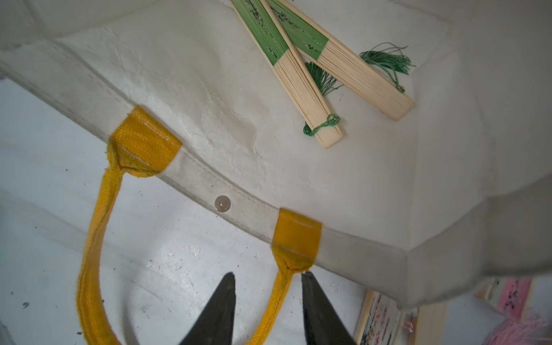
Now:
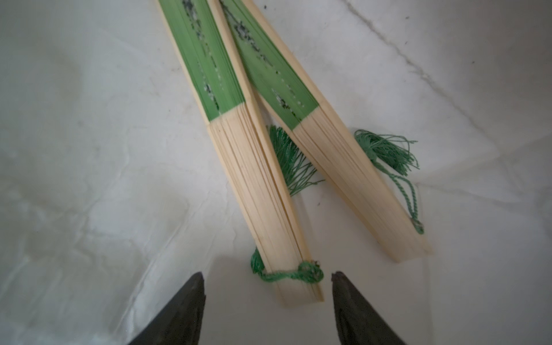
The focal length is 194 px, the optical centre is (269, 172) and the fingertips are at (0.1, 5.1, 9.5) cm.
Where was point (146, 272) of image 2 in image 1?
[256, 133]
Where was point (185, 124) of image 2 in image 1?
[260, 73]
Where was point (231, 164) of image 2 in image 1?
[286, 82]
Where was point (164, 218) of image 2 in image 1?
[259, 112]
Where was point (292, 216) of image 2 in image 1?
[322, 99]
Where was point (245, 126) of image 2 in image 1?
[290, 60]
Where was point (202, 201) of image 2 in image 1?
[274, 107]
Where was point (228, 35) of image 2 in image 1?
[277, 21]
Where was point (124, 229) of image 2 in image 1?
[245, 114]
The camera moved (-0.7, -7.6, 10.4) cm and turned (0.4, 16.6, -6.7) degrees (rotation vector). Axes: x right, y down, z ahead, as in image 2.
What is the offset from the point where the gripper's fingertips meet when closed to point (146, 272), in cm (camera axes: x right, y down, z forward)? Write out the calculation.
Same point in image 1: (256, 133)
Lens distortion: small, but non-square pixels can throw off triangulation
Depth ≈ 9.6 cm
Right of the camera ≈ -6.1 cm
Down from the camera ≈ 4.6 cm
Offset = (right, down, depth) − fingertips = (-6.1, 4.6, 9.6) − (0.1, 5.1, 9.5) = (-6.2, -0.5, 0.1) cm
If I closed now, would that point be between the fingertips? no
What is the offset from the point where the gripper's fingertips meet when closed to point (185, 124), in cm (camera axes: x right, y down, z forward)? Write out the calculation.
Same point in image 1: (260, 73)
Lens distortion: small, but non-square pixels can throw off triangulation
Depth ≈ 10.9 cm
Right of the camera ≈ -4.8 cm
Down from the camera ≈ -2.5 cm
Offset = (right, down, depth) − fingertips = (-4.8, -2.5, 10.9) − (0.1, 5.1, 9.5) = (-4.9, -7.6, 1.4) cm
If I closed now, would that point be between the fingertips? no
